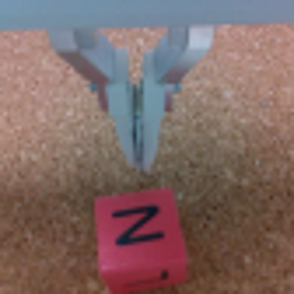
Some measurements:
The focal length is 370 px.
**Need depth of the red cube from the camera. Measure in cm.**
14.9 cm

